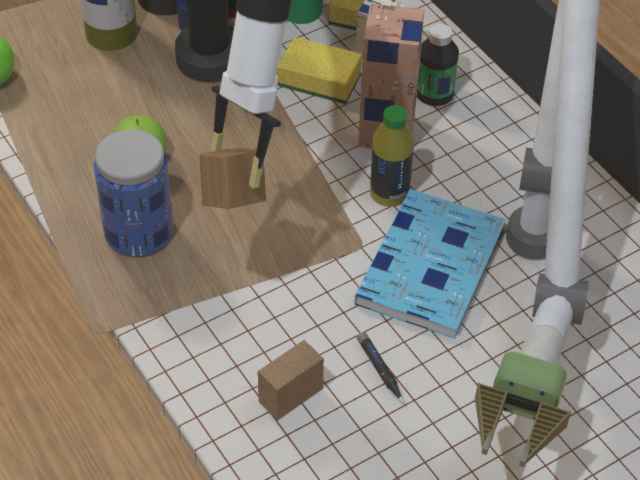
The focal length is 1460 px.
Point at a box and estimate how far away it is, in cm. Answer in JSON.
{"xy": [389, 66], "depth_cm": 187.0}
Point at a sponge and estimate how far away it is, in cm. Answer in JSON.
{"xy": [319, 70], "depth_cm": 203.1}
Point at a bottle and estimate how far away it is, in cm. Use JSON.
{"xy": [437, 67], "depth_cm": 198.8}
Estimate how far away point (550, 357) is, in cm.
161.1
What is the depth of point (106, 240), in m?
1.863
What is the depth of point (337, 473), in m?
1.658
